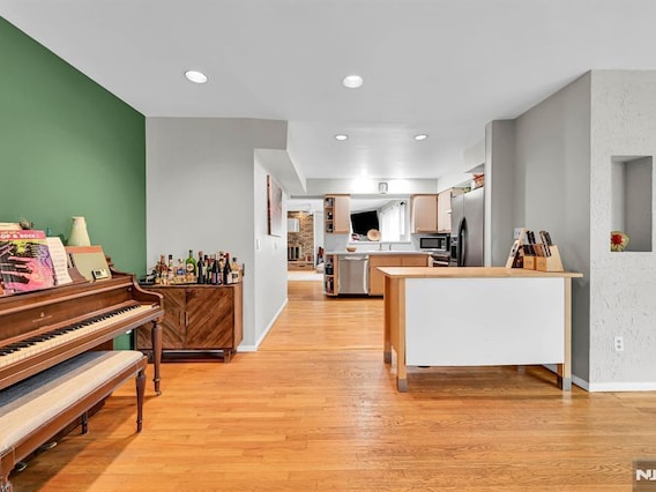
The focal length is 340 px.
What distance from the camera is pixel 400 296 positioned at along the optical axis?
2.46 metres

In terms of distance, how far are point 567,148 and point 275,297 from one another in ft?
12.4

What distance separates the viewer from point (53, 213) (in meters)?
2.30

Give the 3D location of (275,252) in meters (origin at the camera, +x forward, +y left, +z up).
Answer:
(4.91, 0.75, -0.09)

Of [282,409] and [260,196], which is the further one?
[260,196]

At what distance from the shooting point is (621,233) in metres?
2.52

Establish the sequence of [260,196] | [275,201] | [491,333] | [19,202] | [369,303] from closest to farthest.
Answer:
[19,202] → [491,333] → [260,196] → [275,201] → [369,303]

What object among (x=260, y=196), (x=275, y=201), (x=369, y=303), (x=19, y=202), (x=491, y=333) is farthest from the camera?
(x=369, y=303)

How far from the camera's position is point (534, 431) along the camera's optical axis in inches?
76.9

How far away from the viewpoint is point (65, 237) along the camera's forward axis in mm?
2408

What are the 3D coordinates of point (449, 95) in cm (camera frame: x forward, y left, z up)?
(280, -102, 126)

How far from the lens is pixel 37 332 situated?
5.39 feet

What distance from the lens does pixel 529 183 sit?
10.2 ft

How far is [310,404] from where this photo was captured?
2308 millimetres

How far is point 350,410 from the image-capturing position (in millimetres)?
2220

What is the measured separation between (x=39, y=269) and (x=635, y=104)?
3.88 metres

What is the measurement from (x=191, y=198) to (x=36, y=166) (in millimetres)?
1280

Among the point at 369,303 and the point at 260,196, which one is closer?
the point at 260,196

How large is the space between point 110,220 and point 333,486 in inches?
102

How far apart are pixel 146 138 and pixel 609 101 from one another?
12.8 ft

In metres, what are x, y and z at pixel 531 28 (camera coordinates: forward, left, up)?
(1.93, -1.18, 1.26)

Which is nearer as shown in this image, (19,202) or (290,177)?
(19,202)

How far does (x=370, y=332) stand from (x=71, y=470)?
3.00 meters
